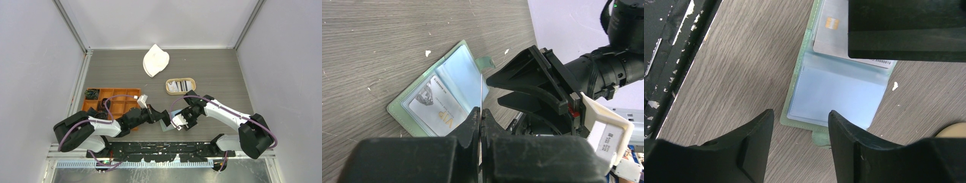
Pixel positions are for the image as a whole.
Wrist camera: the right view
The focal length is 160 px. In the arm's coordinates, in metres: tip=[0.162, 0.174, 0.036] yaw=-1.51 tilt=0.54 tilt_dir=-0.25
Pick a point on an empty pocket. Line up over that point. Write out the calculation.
Empty pocket: at (837, 95)
Going straight down, the gripper lands at: (796, 105)
Gap right in the image ~ 0.045 m
Gap up in the image ~ 0.007 m
Image right, in the arm's axes = (cos(yaw), sin(yaw)) = (cos(-1.51), sin(-1.51)) = (0.061, -0.998)
Image up, in the arm's axes = (-sin(yaw), cos(yaw)) = (0.998, 0.061)
Move = gap right * image right + gap up * image up = 0.045 * (0.061, -0.998) + 0.007 * (0.998, 0.061) = (0.010, -0.044) m
Target = tip + move = (0.162, 0.174) + (0.010, -0.044) = (0.172, 0.130) m
Distance to move = sqrt(0.010**2 + (-0.044)**2) = 0.045 m
Already lined up (within 0.02 m)? 0.045 >= 0.02, so no
